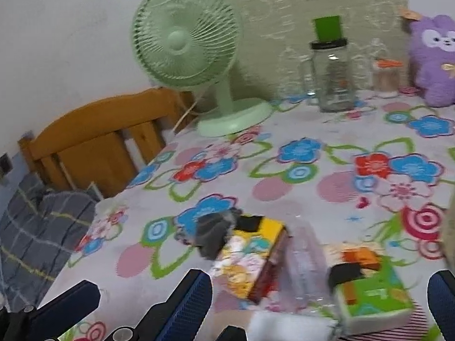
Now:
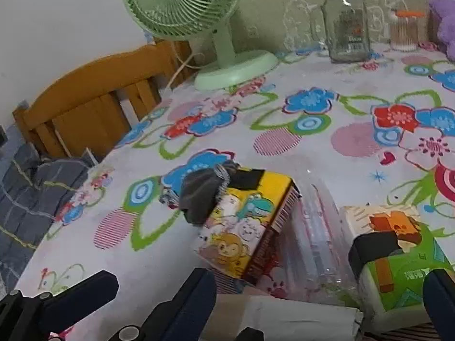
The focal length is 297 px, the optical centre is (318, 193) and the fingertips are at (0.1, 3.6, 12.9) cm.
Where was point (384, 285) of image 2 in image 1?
[350, 300]
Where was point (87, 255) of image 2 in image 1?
[108, 281]
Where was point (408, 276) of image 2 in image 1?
[368, 293]
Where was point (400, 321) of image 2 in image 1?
[364, 327]
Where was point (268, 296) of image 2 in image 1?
[266, 311]
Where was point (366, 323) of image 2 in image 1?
[338, 329]
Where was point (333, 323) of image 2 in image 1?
[314, 329]
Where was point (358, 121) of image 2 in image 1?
[340, 170]
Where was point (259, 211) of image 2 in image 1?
[260, 248]
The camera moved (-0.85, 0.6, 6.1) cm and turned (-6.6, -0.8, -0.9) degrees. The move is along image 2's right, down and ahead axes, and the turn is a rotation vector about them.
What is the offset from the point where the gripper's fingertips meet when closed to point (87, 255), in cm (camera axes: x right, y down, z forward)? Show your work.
Same point in image 1: (108, 281)
Lens distortion: too large to triangulate
Depth ≈ 22.5 cm
Right of the camera ≈ -23.1 cm
Down from the camera ≈ 6.2 cm
From the fingertips = (right, down, depth) - fingertips = (-23.1, 6.2, 22.5) - (0.1, 3.6, 12.9) = (-23.2, 2.6, 9.6) cm
Between the fingers? no
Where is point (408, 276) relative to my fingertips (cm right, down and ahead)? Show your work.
Same point in image 1: (368, 293)
Lens distortion: small
Corrected for the turn = (368, 293) rotated by (6.6, 0.8, 0.9) degrees = (369, 257)
Disparity in x = 369 - 408 = -39 px
Pixels from centre = 369 - 318 = 51 px
Depth = (focal length · move right - pixels from centre · move ahead) / disparity = (297 · (-0.85) - 51 · 6.1) / (-39) = (-252.45 - 311.1) / (-39) = -563.55 / (-39) = 14.4 cm
Right of the camera ≈ 4.6 cm
Down from the camera ≈ 4.3 cm
From the fingertips = (right, down, depth) - fingertips = (4.6, 4.3, 14.4) - (0.1, 3.6, 12.9) = (4.5, 0.7, 1.5) cm
Between the fingers? maybe
